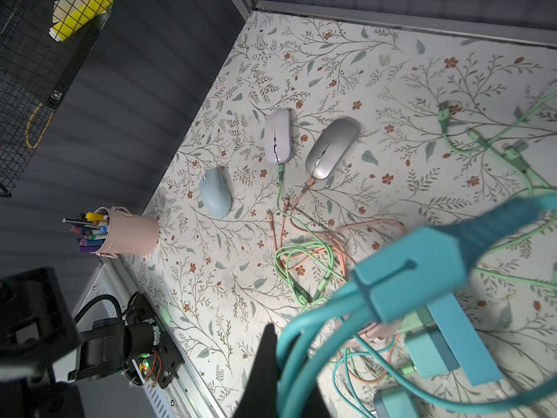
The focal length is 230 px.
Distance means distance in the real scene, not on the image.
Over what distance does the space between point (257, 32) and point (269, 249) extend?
0.502 metres

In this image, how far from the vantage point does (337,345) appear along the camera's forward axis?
7.0 cm

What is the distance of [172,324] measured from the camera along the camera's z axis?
1.700 ft

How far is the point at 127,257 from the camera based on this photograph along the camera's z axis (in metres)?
0.641

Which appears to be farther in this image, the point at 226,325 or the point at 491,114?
the point at 226,325

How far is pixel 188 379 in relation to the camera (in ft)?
1.539

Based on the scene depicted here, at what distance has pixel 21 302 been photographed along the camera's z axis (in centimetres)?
12.2

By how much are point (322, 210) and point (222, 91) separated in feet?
1.324

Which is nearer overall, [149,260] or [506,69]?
[506,69]

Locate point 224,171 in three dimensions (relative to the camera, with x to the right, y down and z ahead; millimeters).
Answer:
(-123, -81, 537)

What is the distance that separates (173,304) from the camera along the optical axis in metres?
0.527

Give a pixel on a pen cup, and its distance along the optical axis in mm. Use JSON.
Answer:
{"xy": [127, 235], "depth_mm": 531}

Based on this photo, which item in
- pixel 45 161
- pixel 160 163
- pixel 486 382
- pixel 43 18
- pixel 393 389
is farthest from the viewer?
pixel 160 163

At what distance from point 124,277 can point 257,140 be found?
1.597 feet

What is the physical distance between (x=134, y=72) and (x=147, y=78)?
3.0 centimetres

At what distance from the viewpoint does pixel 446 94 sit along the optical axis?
350 mm

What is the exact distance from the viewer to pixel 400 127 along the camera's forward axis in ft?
1.226

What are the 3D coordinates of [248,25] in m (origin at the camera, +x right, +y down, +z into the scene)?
(-0.079, -0.445, 0.603)
